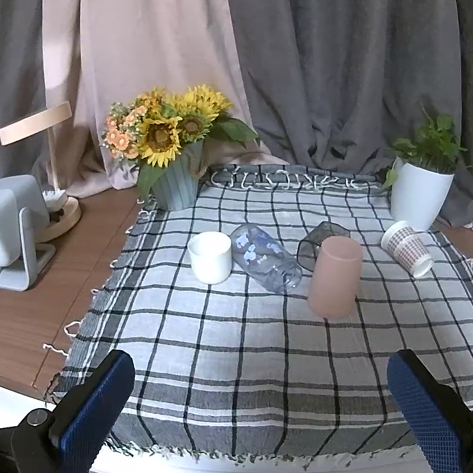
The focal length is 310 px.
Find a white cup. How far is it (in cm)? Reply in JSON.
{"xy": [210, 256], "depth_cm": 45.5}
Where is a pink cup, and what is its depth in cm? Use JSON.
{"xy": [335, 276], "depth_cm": 40.3}
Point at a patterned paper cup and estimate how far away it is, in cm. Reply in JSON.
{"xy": [406, 248], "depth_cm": 51.1}
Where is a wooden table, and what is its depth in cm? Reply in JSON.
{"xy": [13, 325], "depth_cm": 40.0}
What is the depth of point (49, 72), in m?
0.53
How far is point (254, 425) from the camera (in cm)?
31.8
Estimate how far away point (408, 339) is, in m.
0.41
